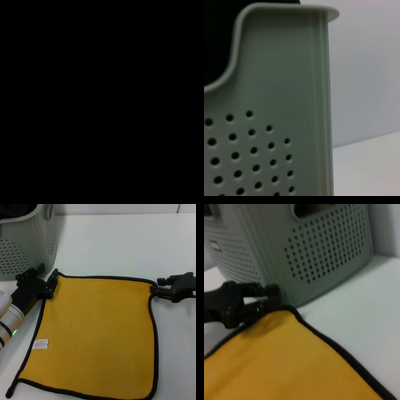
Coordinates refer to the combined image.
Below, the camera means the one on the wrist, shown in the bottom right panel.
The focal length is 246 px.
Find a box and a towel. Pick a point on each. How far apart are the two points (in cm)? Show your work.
Box: at (323, 249), depth ≈ 40.7 cm
Towel: at (274, 363), depth ≈ 28.8 cm
Offset across the image ≈ 16.7 cm
Depth offset = 40.7 − 28.8 = 11.9 cm
Total distance = √(offset across the image² + depth offset²) = √(16.7² + 11.9²) = 20.5 cm
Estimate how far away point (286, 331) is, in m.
0.34
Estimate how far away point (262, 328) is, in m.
0.35
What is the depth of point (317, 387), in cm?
24.6
